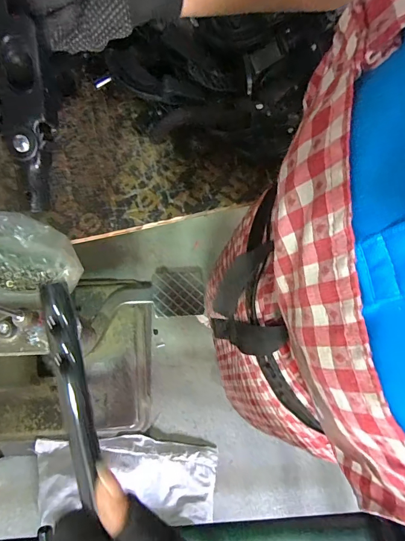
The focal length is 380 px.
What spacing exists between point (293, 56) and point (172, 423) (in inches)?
39.34

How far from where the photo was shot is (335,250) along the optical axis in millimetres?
178

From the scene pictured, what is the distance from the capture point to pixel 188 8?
30.1cm

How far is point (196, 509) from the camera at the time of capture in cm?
104.9

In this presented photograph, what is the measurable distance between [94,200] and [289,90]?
312 mm

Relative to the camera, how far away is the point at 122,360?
112.0 centimetres

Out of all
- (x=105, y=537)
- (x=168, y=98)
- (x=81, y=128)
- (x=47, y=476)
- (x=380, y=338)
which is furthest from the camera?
(x=47, y=476)

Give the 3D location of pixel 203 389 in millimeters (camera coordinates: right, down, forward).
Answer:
(1, 377, 1190)

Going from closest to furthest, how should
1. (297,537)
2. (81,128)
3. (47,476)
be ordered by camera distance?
(297,537) → (81,128) → (47,476)

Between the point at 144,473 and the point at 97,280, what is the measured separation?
0.60 metres

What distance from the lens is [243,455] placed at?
43.54 inches

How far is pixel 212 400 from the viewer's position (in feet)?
3.88

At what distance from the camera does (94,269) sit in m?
1.24

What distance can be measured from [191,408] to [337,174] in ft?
3.64

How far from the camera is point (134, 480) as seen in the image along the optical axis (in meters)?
1.04

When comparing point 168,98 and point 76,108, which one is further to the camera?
point 76,108

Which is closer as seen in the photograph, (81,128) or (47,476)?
(81,128)

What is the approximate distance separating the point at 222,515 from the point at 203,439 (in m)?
0.20

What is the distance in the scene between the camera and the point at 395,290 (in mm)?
157

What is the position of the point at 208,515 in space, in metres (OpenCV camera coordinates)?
(0.015, 0.686, 1.037)

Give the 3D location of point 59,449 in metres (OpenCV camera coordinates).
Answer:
(-0.417, 0.523, 1.068)

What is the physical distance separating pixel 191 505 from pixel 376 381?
1097mm

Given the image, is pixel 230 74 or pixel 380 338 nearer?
pixel 380 338
